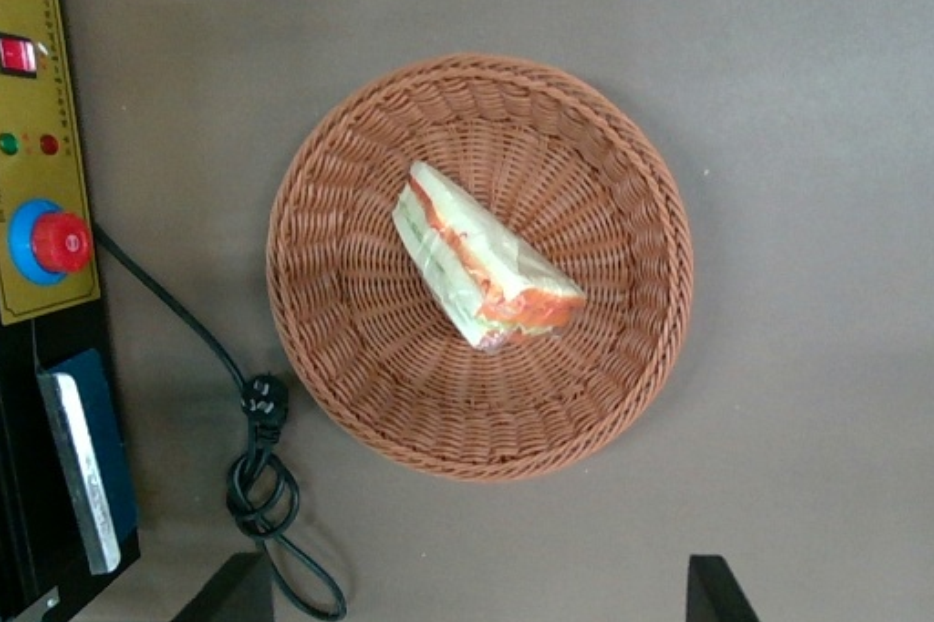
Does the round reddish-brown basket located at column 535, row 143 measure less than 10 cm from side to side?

No

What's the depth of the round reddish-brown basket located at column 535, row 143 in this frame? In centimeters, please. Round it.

About 50 cm

